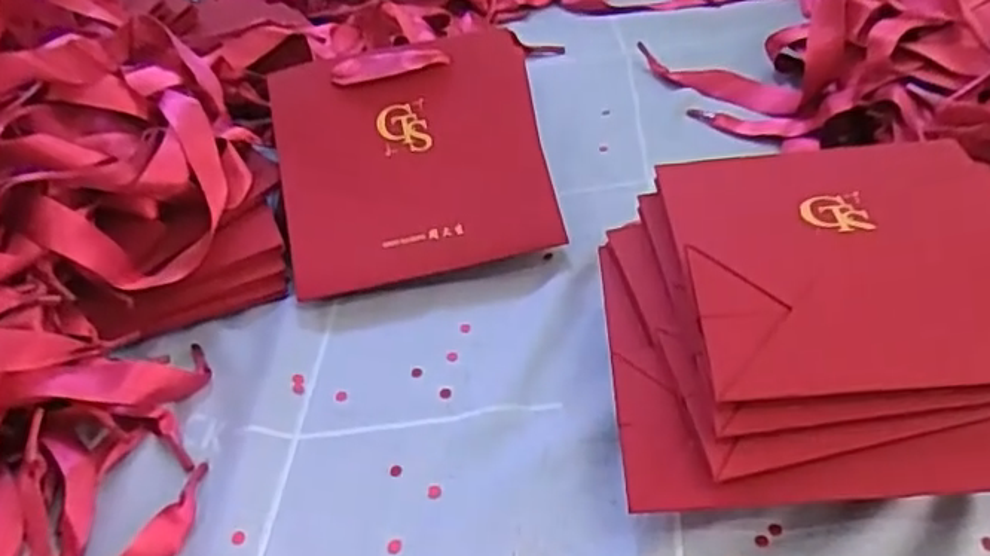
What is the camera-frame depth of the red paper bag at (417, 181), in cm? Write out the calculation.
Edges: (281, 188), (538, 132)
Real size across the view ≈ 14.4 cm
Apparent size = √((538 − 281)² + (188 − 132)²) = 263 px
Focal length ≈ 840 px
Depth = focal length × real size ÷ apparent size = 840 × 14.4 ÷ 263 = 46.0 cm
